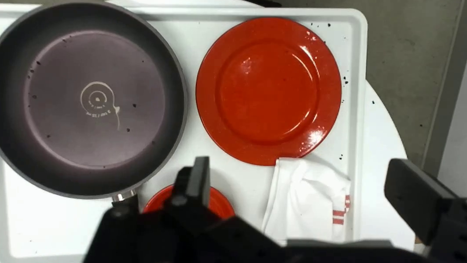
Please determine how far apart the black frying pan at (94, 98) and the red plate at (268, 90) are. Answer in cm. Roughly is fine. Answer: 30 cm
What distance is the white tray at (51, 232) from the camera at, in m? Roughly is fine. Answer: 0.58 m
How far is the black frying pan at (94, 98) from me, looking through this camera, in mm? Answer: 553 mm
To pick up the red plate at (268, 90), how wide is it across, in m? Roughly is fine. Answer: 0.25 m
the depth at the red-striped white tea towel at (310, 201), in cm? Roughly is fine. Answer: 57 cm
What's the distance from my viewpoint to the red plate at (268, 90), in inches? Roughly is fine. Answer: 22 in
